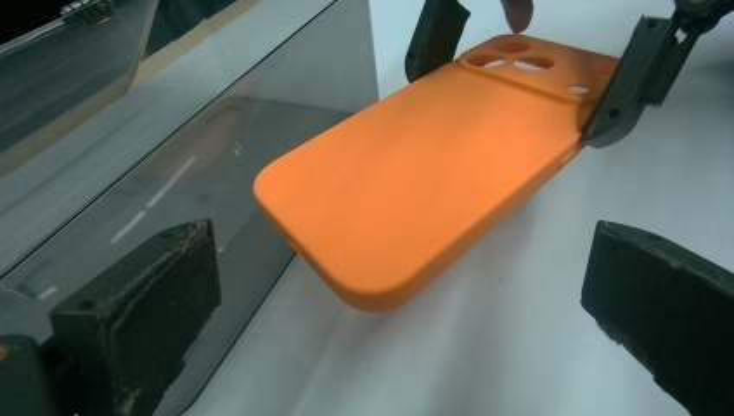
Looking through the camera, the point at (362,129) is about 0.148m away.
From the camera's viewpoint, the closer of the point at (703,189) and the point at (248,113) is the point at (248,113).
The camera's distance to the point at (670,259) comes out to 0.064m.
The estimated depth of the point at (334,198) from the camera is 0.124m.
